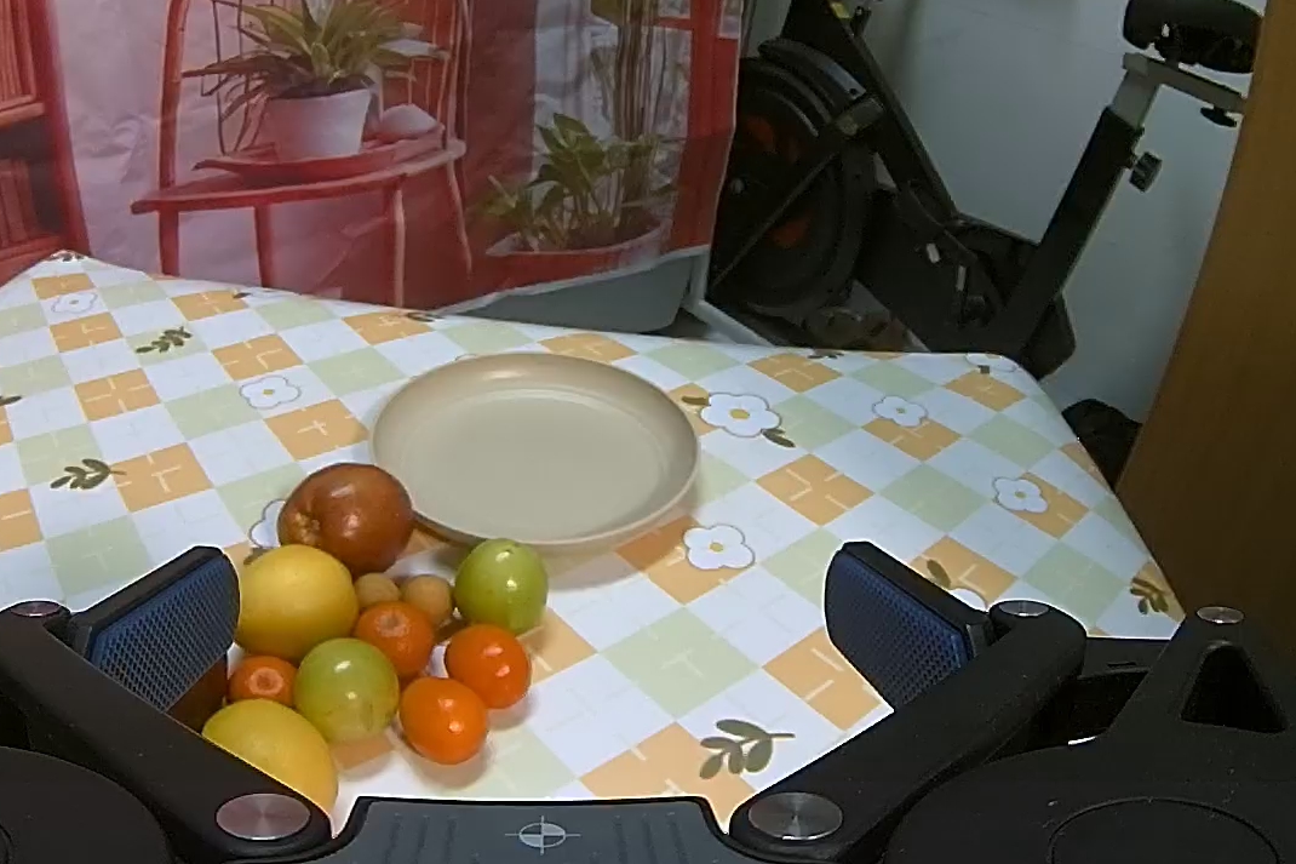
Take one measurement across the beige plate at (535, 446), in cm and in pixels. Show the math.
Physical size ≈ 19.6 cm
Edge pixels: (372, 441), (698, 456)
Apparent size = √((698 - 372)² + (456 - 441)²) = 326 px
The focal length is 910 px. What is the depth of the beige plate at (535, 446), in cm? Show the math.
Depth = focal length · physical size / apparent size = 910 · 19.6 / 326 = 54.7 cm
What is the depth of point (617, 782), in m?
0.352
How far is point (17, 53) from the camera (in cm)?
84.6
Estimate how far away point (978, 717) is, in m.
0.067
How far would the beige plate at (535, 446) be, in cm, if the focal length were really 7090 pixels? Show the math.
Depth = focal length · physical size / apparent size = 7090 · 19.6 / 326 = 426.3 cm
